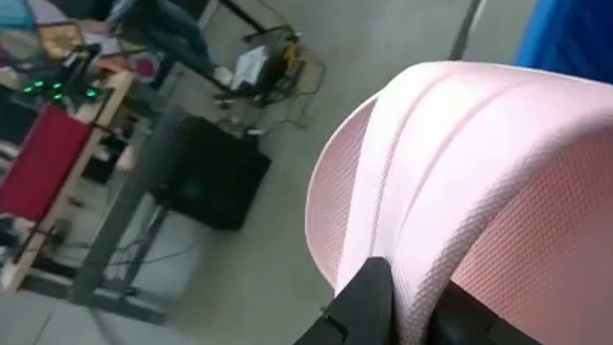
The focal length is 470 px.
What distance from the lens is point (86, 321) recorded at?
367.6 cm

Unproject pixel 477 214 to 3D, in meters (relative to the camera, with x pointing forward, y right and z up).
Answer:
(0.076, 0.029, -0.007)

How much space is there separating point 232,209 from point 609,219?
2.509m

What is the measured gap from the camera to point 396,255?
0.095m

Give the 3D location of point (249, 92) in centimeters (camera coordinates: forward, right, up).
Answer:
(306.5, -35.5, 51.2)

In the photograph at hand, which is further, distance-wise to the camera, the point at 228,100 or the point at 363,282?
the point at 228,100

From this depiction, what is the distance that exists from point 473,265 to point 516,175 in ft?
0.219

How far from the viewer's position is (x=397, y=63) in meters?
2.242

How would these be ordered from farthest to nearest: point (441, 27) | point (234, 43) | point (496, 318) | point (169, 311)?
1. point (234, 43)
2. point (169, 311)
3. point (441, 27)
4. point (496, 318)

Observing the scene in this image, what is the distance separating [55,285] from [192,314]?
70.5cm

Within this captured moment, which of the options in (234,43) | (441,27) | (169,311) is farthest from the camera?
(234,43)

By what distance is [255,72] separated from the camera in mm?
3056

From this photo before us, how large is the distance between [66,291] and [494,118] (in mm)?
2824

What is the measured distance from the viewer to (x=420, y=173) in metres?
0.101

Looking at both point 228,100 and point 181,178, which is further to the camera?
point 228,100

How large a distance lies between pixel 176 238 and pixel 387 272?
320.3cm

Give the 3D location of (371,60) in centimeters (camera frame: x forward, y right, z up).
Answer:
(242.9, 34.3, 58.0)

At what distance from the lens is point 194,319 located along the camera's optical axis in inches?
101.82

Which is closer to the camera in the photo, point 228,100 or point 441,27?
point 441,27

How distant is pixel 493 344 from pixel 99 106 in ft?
8.992

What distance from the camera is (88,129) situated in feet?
7.883

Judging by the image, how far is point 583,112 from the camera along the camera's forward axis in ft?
0.246

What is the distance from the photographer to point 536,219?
0.127 metres
